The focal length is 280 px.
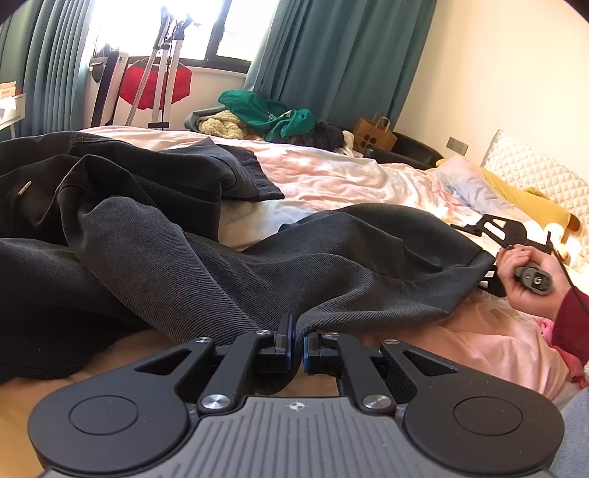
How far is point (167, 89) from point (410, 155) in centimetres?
165.1

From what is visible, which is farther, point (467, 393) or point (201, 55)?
point (201, 55)

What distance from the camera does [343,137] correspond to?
60.75 inches

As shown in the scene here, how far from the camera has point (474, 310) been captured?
0.354m

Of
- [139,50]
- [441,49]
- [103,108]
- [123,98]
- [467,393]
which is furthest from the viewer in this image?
[441,49]

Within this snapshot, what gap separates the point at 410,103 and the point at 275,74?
1189mm

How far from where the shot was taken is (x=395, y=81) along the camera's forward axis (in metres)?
1.859

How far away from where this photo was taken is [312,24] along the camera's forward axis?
1.341 metres

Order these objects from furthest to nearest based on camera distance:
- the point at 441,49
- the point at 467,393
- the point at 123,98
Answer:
the point at 441,49 > the point at 123,98 > the point at 467,393

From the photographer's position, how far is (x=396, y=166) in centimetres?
103.4

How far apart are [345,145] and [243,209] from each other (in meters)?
1.320

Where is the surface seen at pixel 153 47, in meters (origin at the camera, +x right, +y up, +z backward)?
(-0.626, 0.914, -0.813)

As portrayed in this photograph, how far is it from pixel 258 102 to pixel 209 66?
1.567 feet

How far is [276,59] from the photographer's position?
1431 millimetres

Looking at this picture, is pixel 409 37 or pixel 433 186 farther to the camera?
pixel 409 37

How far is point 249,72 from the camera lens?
57.57 inches

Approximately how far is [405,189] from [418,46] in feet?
6.289

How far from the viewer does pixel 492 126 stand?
1.305 m

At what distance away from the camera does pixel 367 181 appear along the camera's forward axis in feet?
2.469

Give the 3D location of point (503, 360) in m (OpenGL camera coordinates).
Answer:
(0.268, -0.135, -0.264)

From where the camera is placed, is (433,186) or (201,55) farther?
(201,55)

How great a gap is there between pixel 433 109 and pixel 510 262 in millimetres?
2000

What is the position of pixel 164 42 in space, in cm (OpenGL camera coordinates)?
(-59.5, 95.8, -84.2)
